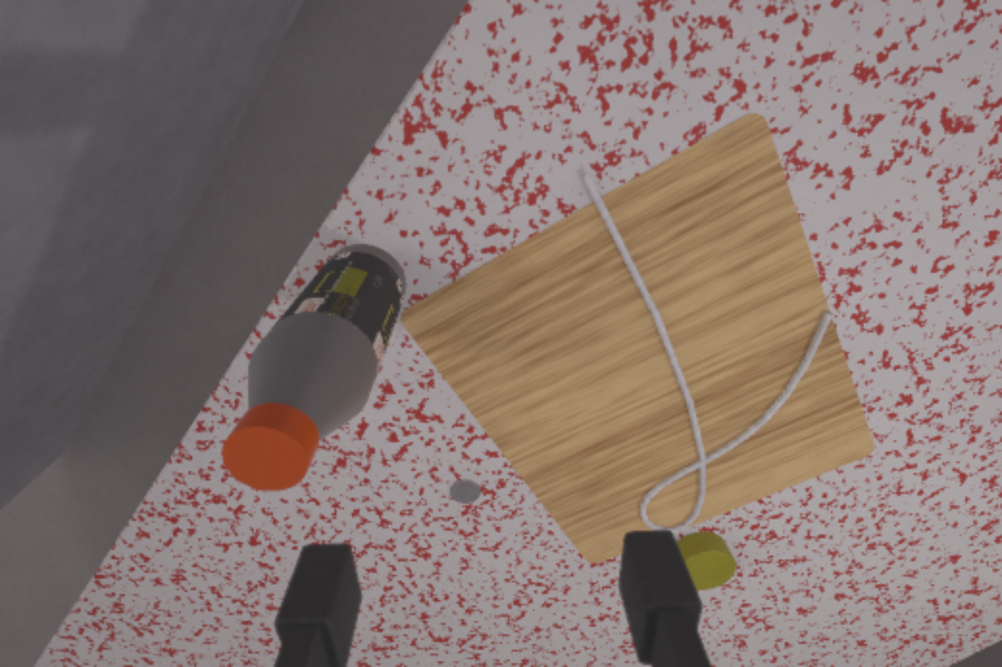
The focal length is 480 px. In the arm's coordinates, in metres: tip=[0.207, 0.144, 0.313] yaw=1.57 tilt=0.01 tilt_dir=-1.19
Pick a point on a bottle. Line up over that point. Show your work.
Bottle: pixel (316, 368)
Spot straight below the gripper: (485, 253)
Offset right in the image: about -0.068 m
Offset up in the image: about 0.000 m
Image right, in the arm's axes = (cos(yaw), sin(yaw)) = (cos(1.57), sin(1.57)) = (0.001, 1.000)
Image up, in the arm's axes = (-sin(yaw), cos(yaw)) = (-1.000, 0.001)
Move = offset right * image right + offset up * image up = -0.068 * (0.001, 1.000) + 0.000 * (-1.000, 0.001) = (0.000, -0.068) m
New position = tip + move = (0.207, 0.144) + (0.000, -0.068) = (0.207, 0.076) m
Length of the move = sqrt(0.000^2 + (-0.068)^2) = 0.068 m
Lined up before the move (within 0.02 m)? 0.068 >= 0.02, so no
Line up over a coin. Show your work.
Coin: pixel (464, 491)
Spot straight below the gripper: (485, 253)
Offset right in the image: about -0.025 m
Offset up in the image: about -0.203 m
Image right, in the arm's axes = (cos(yaw), sin(yaw)) = (cos(1.57), sin(1.57)) = (0.001, 1.000)
Image up, in the arm's axes = (-sin(yaw), cos(yaw)) = (-1.000, 0.001)
Move = offset right * image right + offset up * image up = -0.025 * (0.001, 1.000) + (-0.203) * (-1.000, 0.001) = (0.203, -0.025) m
New position = tip + move = (0.207, 0.144) + (0.203, -0.025) = (0.410, 0.119) m
Length of the move = sqrt(0.203^2 + (-0.025)^2) = 0.205 m
Lined up before the move (within 0.02 m)? 0.205 >= 0.02, so no
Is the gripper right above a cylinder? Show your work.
Cylinder: pixel (706, 560)
Spot straight below the gripper: (485, 253)
Offset right in the image: about 0.176 m
Offset up in the image: about -0.273 m
Image right, in the arm's axes = (cos(yaw), sin(yaw)) = (cos(1.57), sin(1.57)) = (0.001, 1.000)
Image up, in the arm's axes = (-sin(yaw), cos(yaw)) = (-1.000, 0.001)
Move = offset right * image right + offset up * image up = 0.176 * (0.001, 1.000) + (-0.273) * (-1.000, 0.001) = (0.273, 0.176) m
New position = tip + move = (0.207, 0.144) + (0.273, 0.176) = (0.480, 0.320) m
Length of the move = sqrt(0.273^2 + 0.176^2) = 0.325 m
Lined up (within 0.02 m)? 0.325 >= 0.02, so no
